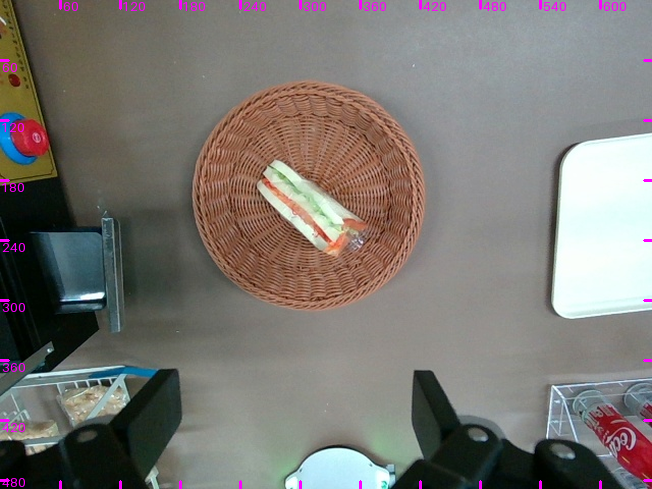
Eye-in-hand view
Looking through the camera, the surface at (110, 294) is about 50 cm away.
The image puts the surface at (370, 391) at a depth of 66 cm.
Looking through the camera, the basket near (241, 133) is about 50 cm away.
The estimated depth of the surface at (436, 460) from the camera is 9 cm.
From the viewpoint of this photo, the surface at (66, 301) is 52 cm away.
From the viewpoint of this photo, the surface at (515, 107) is 51 cm away.
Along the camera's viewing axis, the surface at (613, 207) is 55 cm out.
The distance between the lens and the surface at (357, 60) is 50 cm.
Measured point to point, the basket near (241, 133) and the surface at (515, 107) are 36 cm apart.
